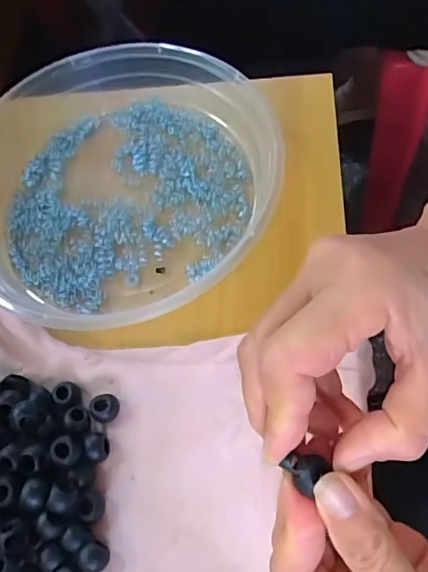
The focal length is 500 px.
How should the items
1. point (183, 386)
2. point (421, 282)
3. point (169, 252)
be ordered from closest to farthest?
point (421, 282) → point (183, 386) → point (169, 252)

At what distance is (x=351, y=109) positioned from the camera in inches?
38.57

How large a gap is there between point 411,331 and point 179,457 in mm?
144

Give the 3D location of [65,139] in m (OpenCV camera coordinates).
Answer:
(-0.106, -0.103, 0.368)

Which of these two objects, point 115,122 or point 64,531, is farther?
point 115,122

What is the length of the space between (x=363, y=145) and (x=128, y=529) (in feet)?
3.014

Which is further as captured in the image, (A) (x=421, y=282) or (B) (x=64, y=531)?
(B) (x=64, y=531)

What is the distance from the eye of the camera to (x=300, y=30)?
0.760 m

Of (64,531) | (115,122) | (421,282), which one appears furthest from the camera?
(115,122)

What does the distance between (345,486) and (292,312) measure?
67mm

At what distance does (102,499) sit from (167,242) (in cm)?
15.5

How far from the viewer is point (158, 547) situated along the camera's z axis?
0.810ft

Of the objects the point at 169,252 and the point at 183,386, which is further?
the point at 169,252

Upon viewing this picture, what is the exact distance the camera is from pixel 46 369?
0.950ft

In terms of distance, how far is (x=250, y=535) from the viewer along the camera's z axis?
242 millimetres

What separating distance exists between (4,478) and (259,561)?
0.431 feet

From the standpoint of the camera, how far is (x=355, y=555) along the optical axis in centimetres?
17.7

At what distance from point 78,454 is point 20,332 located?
84 millimetres

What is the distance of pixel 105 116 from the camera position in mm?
375

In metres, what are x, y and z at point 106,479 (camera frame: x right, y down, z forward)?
(-0.057, 0.103, 0.263)

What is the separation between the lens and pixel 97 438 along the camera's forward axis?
0.265 m

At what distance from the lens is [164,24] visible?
810 mm

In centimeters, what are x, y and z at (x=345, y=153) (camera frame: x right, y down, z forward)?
(26.3, -26.1, 101.1)
